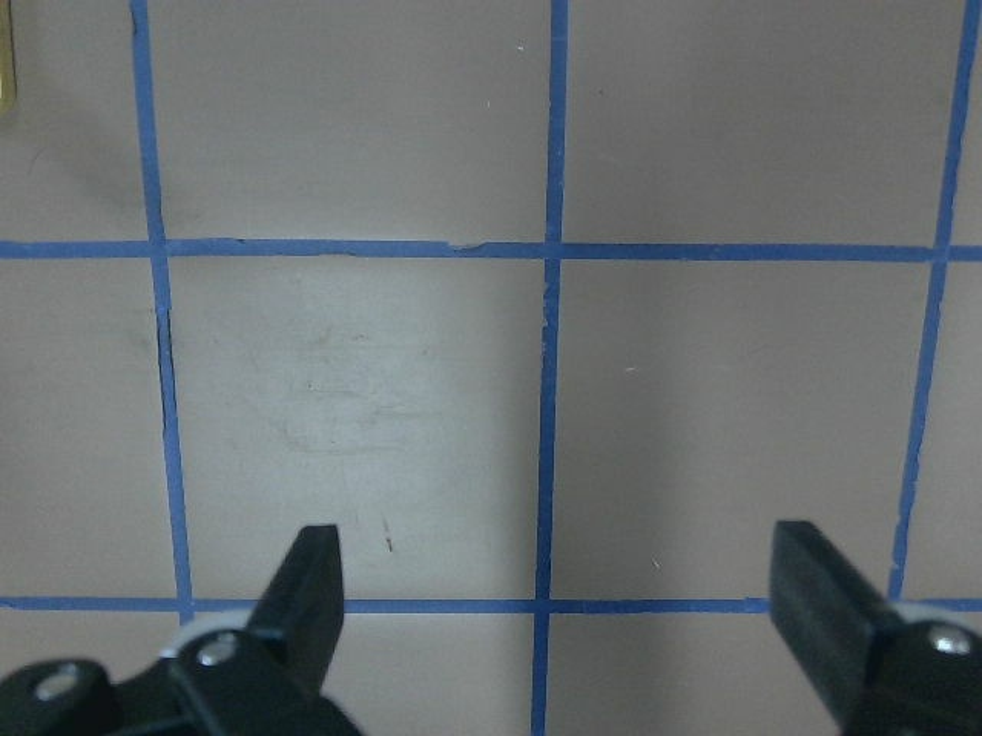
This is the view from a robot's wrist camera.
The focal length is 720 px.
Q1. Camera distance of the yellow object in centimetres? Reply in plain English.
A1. The depth of the yellow object is 40.8 cm.

